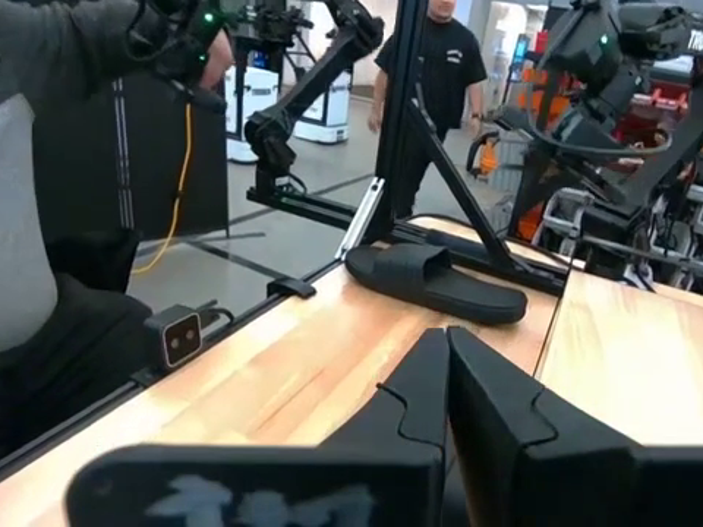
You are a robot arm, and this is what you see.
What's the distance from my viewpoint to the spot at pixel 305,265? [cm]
231.0
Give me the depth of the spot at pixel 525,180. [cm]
55.0
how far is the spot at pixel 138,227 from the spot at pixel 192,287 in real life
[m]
0.465
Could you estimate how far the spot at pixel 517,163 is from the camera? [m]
2.331
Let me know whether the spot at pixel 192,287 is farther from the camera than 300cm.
no
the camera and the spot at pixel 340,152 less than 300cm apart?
no
